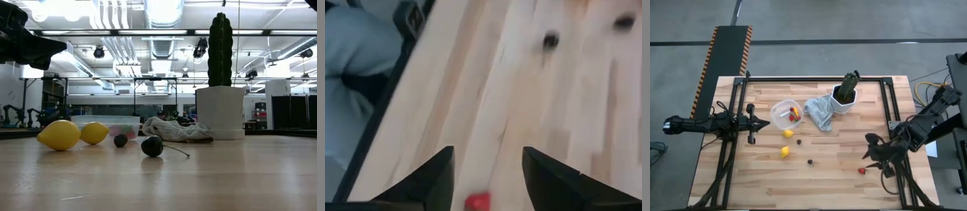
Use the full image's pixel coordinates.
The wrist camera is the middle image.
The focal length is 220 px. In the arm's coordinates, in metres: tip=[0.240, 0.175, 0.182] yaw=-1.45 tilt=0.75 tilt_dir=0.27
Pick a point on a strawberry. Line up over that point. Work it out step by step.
Strawberry: at (477, 204)
Where the gripper would land: (501, 187)
Offset right in the picture ~ -0.032 m
Offset up in the picture ~ -0.022 m
Picture right, in the arm's axes = (cos(yaw), sin(yaw)) = (cos(-1.45), sin(-1.45)) = (0.121, -0.993)
Picture up, in the arm's axes = (-sin(yaw), cos(yaw)) = (0.993, 0.121)
Move = offset right * picture right + offset up * picture up = -0.032 * (0.121, -0.993) + (-0.022) * (0.993, 0.121) = (-0.026, 0.029) m
Target = tip + move = (0.240, 0.175) + (-0.026, 0.029) = (0.214, 0.204) m
Length of the move = sqrt((-0.026)**2 + 0.029**2) = 0.039 m
Lined up before moving (within 0.02 m)? 0.039 >= 0.02, so no
